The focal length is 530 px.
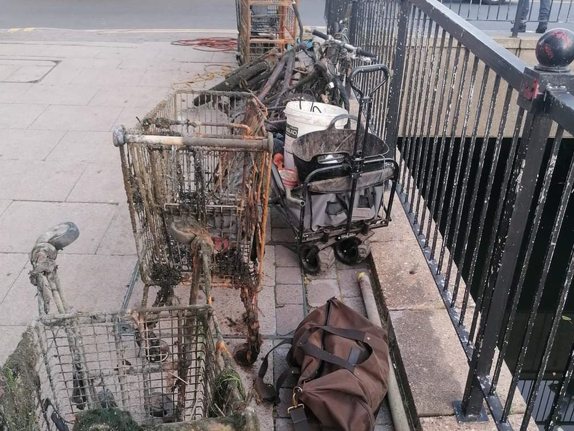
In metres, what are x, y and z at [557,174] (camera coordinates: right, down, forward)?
(4.37, -0.66, 8.66)

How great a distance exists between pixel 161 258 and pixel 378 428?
145 cm

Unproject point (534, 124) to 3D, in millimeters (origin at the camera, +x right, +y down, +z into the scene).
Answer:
(850, -312, 1841)

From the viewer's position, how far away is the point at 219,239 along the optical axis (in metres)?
2.83

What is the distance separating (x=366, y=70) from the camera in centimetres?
337

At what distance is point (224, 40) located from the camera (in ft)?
34.2

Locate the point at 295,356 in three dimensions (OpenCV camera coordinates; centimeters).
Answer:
(5, 74, 280)

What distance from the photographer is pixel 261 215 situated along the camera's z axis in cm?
290

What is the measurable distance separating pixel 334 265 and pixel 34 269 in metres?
2.44

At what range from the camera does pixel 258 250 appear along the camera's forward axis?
291 cm

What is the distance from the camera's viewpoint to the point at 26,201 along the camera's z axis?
14.8ft

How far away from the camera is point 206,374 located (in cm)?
192

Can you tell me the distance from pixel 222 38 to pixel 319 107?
23.1 ft

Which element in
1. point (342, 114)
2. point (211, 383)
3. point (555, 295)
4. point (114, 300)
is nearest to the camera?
point (211, 383)

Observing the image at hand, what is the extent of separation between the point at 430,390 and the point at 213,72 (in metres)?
6.64

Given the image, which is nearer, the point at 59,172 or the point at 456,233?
the point at 456,233

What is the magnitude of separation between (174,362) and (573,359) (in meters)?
1.44

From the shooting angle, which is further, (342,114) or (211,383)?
(342,114)

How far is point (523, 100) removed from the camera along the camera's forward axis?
1.88 m

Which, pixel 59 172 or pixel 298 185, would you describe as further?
pixel 59 172

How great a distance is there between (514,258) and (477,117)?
2.51 feet

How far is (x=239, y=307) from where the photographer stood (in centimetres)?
352

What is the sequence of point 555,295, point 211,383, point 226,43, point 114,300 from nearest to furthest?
point 211,383 → point 114,300 → point 555,295 → point 226,43
